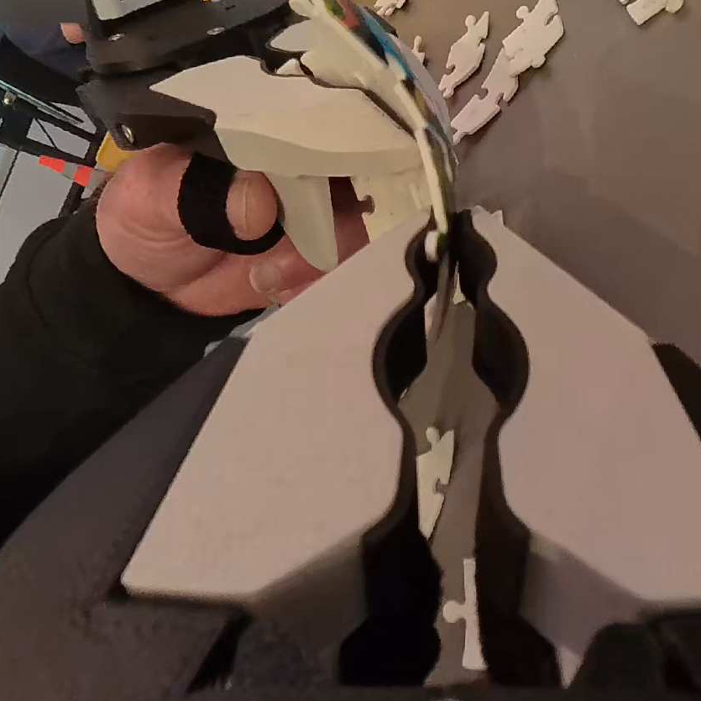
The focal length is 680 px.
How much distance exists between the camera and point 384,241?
11.6 centimetres

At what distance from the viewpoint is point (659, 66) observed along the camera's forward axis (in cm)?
19.3

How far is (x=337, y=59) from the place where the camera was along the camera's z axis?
163mm

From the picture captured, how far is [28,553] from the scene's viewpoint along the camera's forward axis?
75mm

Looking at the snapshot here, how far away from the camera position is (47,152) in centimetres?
357.4

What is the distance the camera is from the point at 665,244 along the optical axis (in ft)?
0.581
